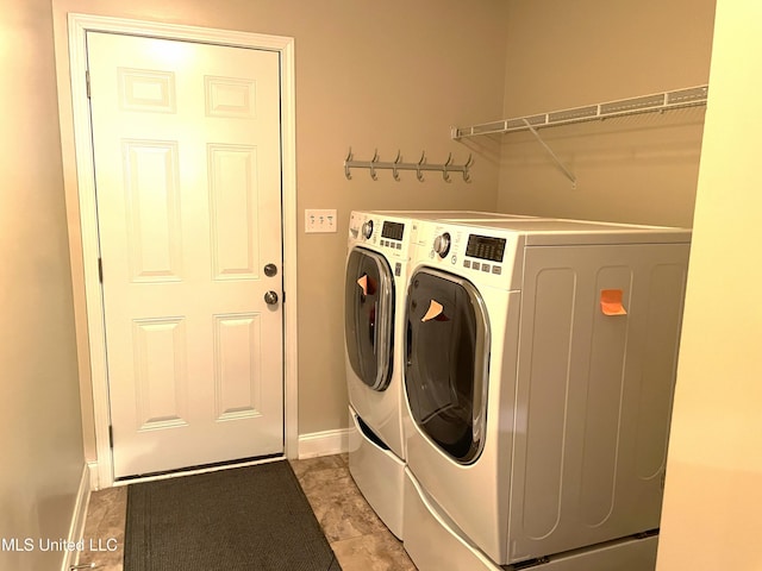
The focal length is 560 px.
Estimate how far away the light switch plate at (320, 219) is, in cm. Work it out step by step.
Opposite edges: (304, 221), (337, 221)
Physical size: about 16.2 cm
Apparent size = 337 - 304 = 33 px
Distance from the camera = focal length * physical size / apparent size = 560 * 16.2 / 33 = 274.9 cm
